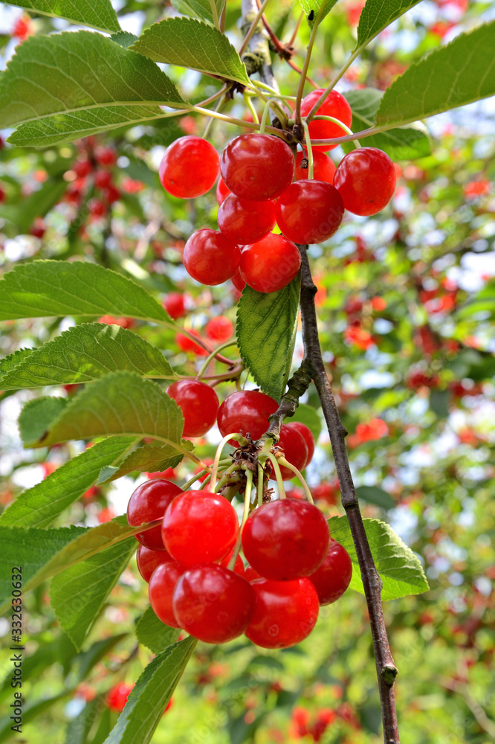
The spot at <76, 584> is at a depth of 21.6 centimetres.
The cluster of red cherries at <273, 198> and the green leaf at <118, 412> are 8.3 centimetres apart.
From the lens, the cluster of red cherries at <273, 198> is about 21.4 centimetres away.
